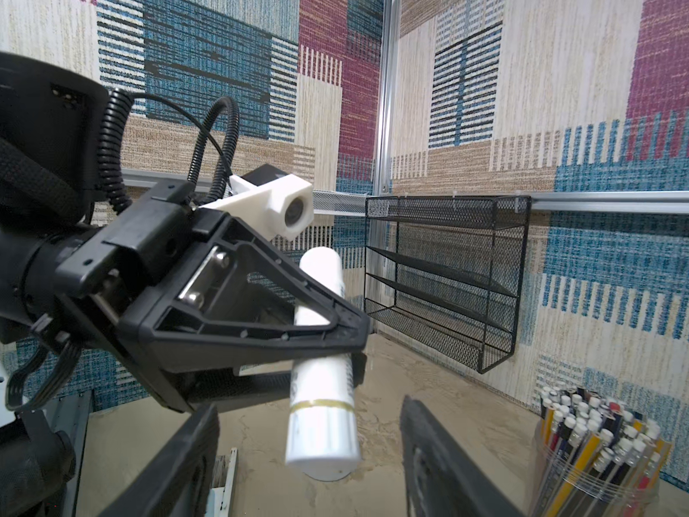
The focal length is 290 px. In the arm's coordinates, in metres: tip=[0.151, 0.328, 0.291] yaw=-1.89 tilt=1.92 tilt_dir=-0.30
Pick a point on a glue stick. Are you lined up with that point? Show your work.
Glue stick: pixel (322, 403)
Where the gripper would land if lowered straight down: (307, 436)
Error right in the image: about 0.005 m
Error up in the image: about 0.007 m
Image right, in the arm's axes = (cos(yaw), sin(yaw)) = (cos(-1.89), sin(-1.89)) = (-0.314, -0.949)
Image up, in the arm's axes = (-sin(yaw), cos(yaw)) = (0.949, -0.314)
Move = error right * image right + error up * image up = 0.005 * (-0.314, -0.949) + 0.007 * (0.949, -0.314) = (0.005, -0.007) m
Goal = tip + move = (0.151, 0.328) + (0.005, -0.007) = (0.156, 0.321) m
Distance to move = sqrt(0.005^2 + (-0.007)^2) = 0.009 m
Lined up (within 0.02 m)? 0.009 < 0.02, so yes
